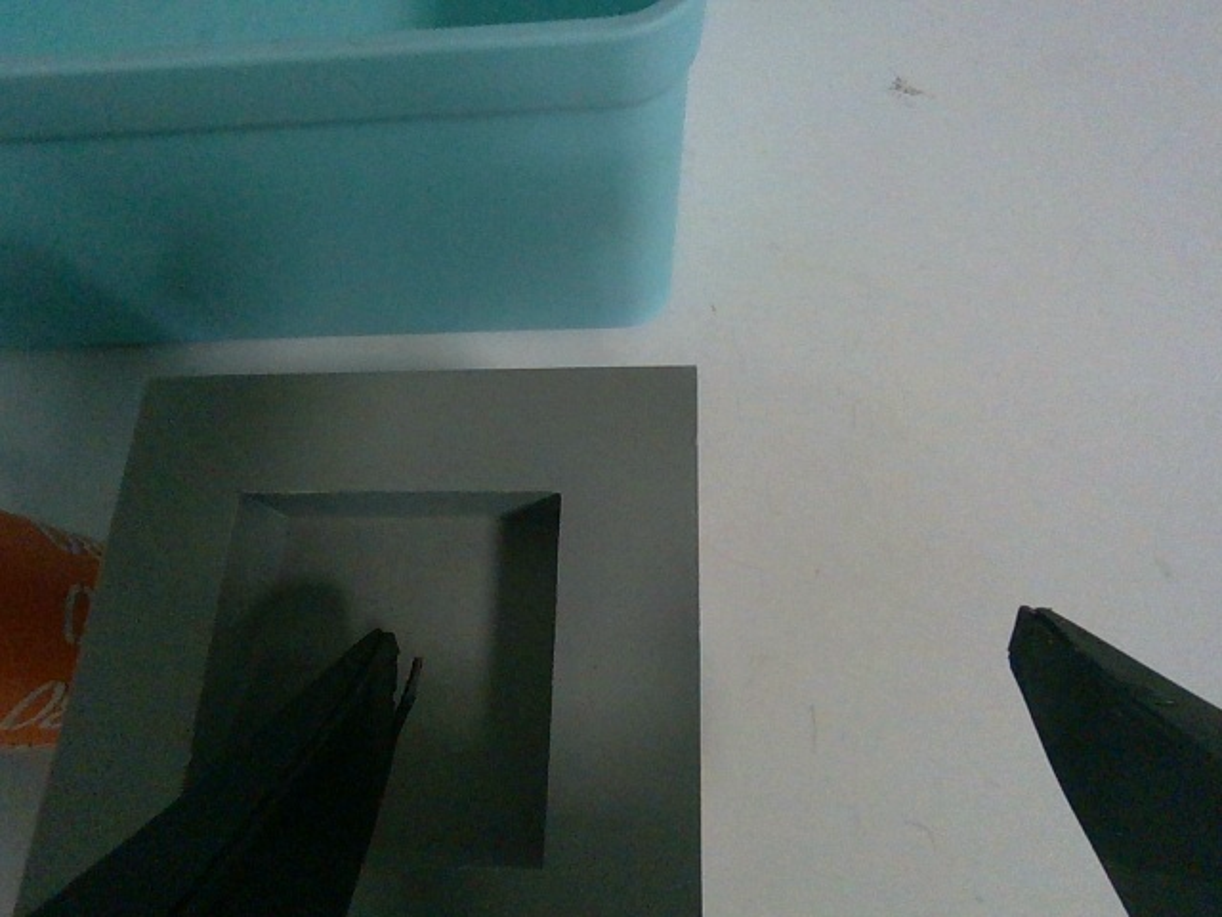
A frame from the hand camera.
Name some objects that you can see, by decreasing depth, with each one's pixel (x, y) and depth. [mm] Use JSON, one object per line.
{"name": "orange can", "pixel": [48, 575], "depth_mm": 141}
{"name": "gray square tray", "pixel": [529, 535], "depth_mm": 124}

